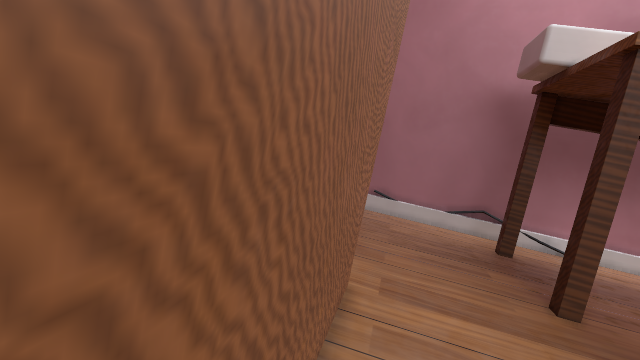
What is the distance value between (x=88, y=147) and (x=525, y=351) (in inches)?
35.15

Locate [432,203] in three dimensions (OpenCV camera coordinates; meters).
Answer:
(0.642, 0.134, 1.931)

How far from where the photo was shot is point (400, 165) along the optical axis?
1958mm

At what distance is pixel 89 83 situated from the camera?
0.065 m

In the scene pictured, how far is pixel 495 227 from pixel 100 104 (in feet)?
6.676

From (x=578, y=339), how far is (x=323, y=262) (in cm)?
81.8

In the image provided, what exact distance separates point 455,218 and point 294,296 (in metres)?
1.765

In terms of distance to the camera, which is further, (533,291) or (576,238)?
(533,291)

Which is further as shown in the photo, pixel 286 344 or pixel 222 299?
pixel 286 344

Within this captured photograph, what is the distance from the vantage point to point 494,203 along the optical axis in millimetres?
1854

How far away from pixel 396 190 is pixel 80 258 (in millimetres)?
1966

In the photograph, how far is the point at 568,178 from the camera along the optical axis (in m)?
1.762

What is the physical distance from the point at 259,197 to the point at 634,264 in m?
2.245

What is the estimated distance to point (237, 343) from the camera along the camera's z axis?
177 mm

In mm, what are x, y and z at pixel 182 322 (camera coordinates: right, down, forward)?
(-48, 50, 119)

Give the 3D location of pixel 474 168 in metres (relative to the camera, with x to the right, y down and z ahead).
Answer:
(0.852, -0.063, 1.865)

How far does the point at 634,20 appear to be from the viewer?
164.7 centimetres

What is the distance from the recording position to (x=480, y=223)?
1841 mm

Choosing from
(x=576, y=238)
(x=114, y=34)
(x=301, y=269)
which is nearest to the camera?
(x=114, y=34)

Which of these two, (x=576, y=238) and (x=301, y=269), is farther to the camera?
(x=576, y=238)

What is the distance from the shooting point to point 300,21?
0.162 meters

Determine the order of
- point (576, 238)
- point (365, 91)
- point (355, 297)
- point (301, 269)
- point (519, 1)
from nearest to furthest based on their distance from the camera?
point (301, 269) < point (365, 91) < point (355, 297) < point (576, 238) < point (519, 1)

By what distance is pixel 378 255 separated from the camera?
117.3 centimetres
